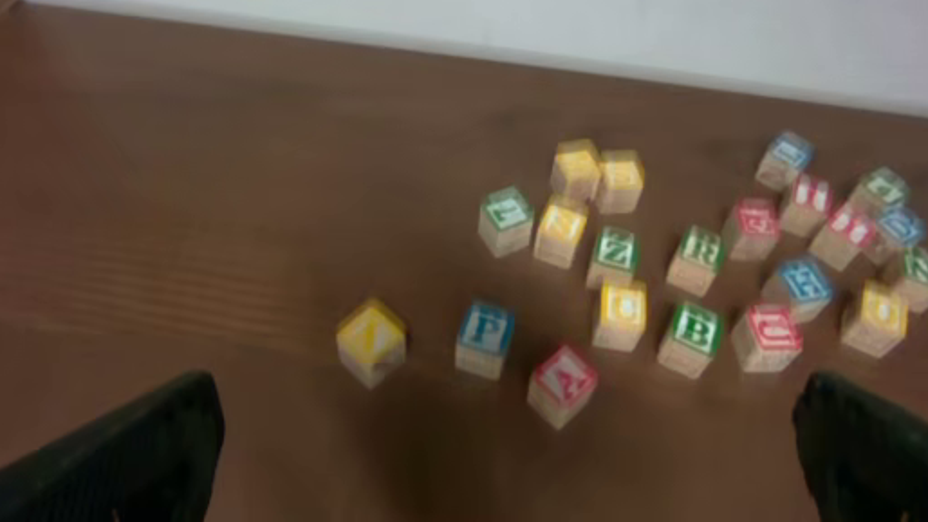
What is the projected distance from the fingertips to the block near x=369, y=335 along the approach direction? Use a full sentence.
Only counting the approach direction, the block near x=369, y=335 is forward of the fingertip plane by 8.3 inches.
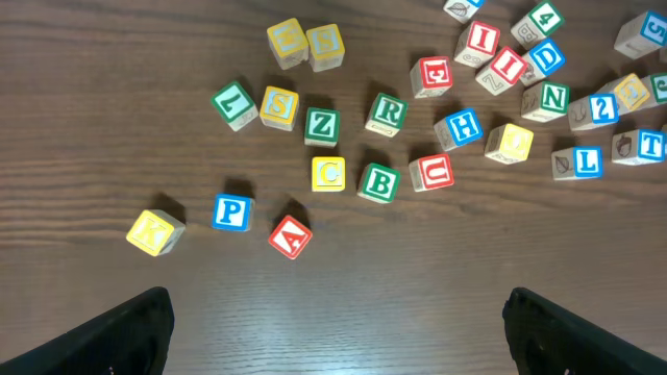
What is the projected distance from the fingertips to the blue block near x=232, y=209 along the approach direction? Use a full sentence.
Only counting the approach direction, the blue block near x=232, y=209 is forward of the fingertip plane by 7.4 inches.
